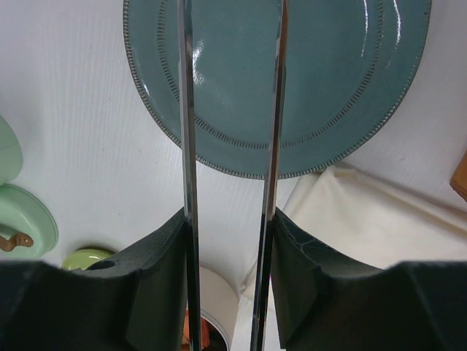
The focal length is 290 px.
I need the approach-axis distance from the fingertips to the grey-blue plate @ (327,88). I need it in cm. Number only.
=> 11.4
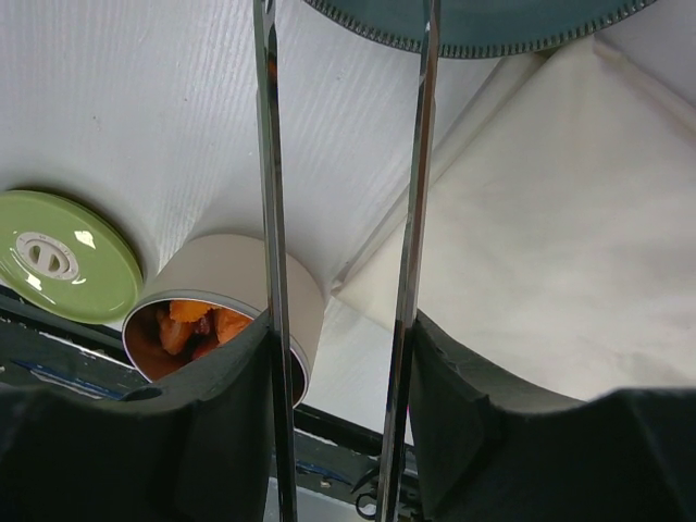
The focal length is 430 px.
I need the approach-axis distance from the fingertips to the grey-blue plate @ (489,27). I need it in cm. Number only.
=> 9.4
